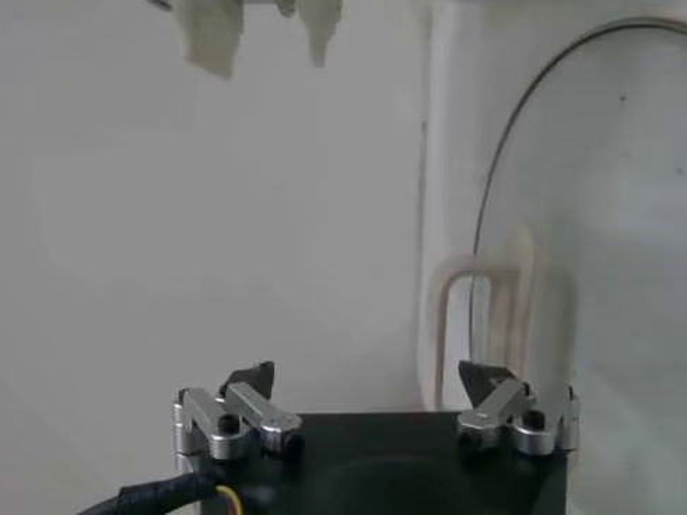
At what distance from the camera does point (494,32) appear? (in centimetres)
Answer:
34.0cm
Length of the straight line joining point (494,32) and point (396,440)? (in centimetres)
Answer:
30.8cm
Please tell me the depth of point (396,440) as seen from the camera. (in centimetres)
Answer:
15.5cm
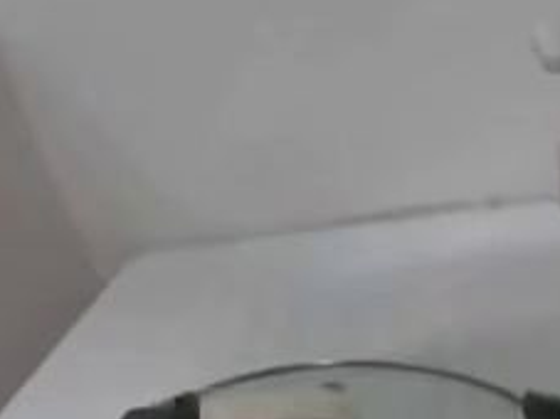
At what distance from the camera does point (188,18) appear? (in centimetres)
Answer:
68.4cm
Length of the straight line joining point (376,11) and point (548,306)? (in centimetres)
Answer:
28.4cm
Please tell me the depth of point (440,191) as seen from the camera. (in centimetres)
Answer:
69.6cm
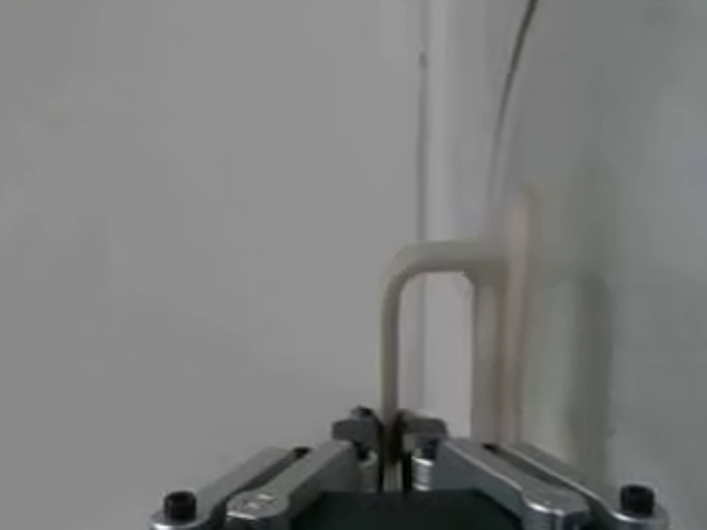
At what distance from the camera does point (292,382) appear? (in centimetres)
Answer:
62.9cm
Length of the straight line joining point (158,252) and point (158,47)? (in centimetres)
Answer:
17.2cm
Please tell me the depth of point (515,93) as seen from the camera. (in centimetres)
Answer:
30.4cm
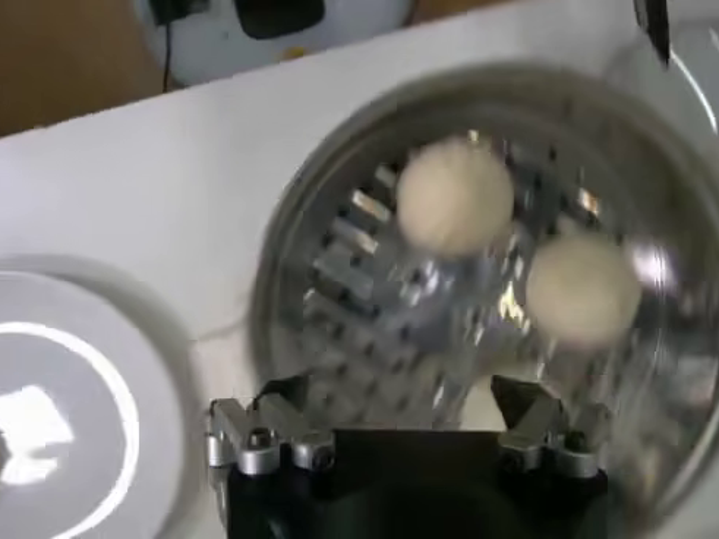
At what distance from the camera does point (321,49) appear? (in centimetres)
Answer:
94.5cm
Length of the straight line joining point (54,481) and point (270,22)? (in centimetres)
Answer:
82.7cm
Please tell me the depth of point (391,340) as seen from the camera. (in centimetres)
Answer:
33.6cm
